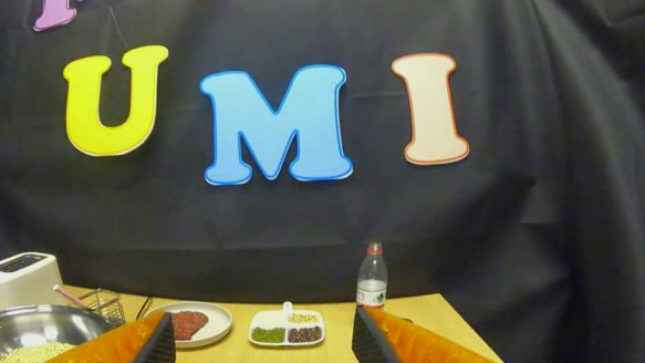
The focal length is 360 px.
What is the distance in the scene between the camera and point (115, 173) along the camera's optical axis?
80.8 cm

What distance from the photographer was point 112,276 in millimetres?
828

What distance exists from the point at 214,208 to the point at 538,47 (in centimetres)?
95.6

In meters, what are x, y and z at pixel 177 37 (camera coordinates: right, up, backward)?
(-0.363, 0.427, -0.795)

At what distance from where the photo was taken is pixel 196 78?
802 mm

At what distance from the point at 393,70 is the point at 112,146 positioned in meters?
0.75

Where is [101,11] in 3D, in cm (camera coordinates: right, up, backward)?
(-62.5, 56.9, -77.8)

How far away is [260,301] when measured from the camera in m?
0.84

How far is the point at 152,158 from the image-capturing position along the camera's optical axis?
0.81 m

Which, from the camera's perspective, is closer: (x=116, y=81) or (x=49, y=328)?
(x=49, y=328)

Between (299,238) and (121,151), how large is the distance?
0.52m

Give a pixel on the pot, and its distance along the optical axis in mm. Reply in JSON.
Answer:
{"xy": [28, 330], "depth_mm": 427}

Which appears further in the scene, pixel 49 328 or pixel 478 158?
pixel 478 158

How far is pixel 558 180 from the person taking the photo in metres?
0.75

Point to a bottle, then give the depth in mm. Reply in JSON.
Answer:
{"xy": [368, 281], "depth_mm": 679}

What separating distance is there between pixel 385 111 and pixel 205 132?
0.44 metres

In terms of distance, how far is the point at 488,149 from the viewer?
0.82m

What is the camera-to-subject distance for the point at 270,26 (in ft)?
2.64

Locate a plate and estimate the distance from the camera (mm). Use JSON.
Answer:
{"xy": [199, 324], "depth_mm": 700}

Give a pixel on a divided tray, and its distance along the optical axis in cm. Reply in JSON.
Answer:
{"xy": [288, 330], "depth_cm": 69.5}
